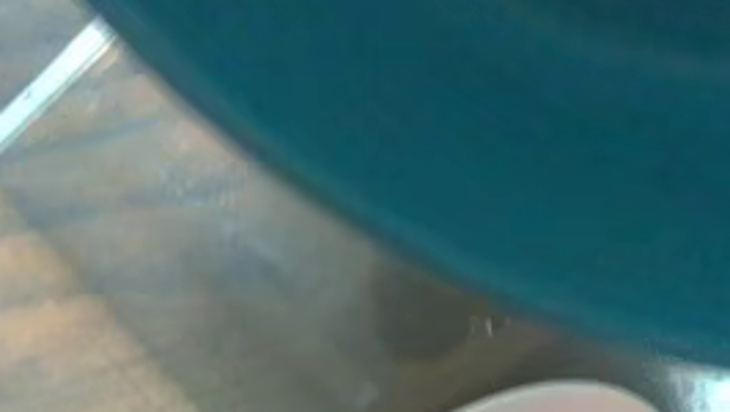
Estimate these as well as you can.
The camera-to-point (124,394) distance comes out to 0.184 metres.
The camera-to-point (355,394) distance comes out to 0.177 metres.
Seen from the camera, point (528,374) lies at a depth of 0.171 metres.
